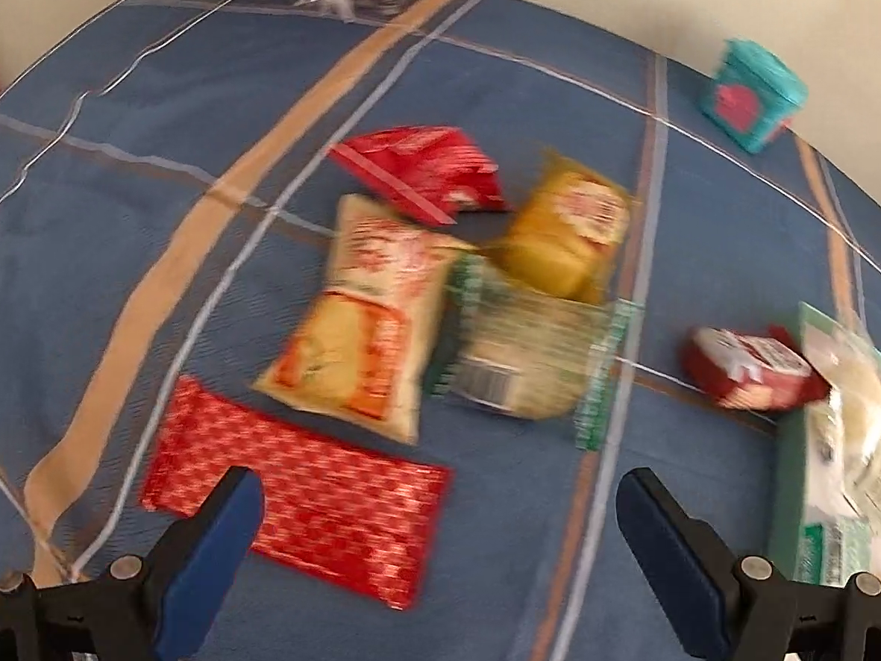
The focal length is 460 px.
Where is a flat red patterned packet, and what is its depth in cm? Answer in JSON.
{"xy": [306, 520], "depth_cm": 16.3}
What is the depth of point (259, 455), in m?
0.170
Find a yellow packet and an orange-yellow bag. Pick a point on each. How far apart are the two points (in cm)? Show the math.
Yellow packet: pixel (567, 229), depth ≈ 18.8 cm
Orange-yellow bag: pixel (365, 318), depth ≈ 17.6 cm
Difference in the image plane ≈ 9.3 cm
Depth difference = 18.8 − 17.6 = 1.2 cm
Distance = √(difference in the image plane² + depth difference²) = √(9.3² + 1.2²) = 9.4 cm
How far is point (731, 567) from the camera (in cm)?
6.4
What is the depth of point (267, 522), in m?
0.161
